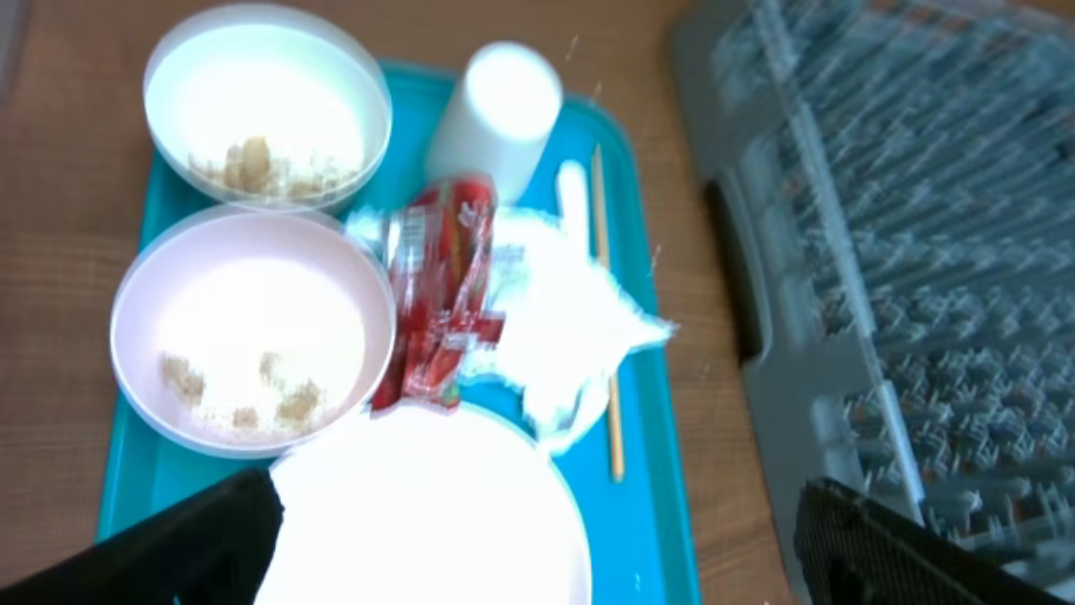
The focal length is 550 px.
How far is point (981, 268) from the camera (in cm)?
50.0
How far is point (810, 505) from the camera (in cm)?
9.1
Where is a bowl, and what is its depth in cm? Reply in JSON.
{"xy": [262, 84], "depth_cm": 30.3}
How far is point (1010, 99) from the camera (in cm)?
59.1
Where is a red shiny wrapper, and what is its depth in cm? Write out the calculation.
Location: (439, 259)
Edges: (433, 403), (455, 179)
Size in pixels = √((455 - 433)² + (403 - 179)²) = 225 px
True size ≈ 12.3 cm
Depth = focal length · true size / size in pixels = 550 · 12.3 / 225 = 30.1 cm
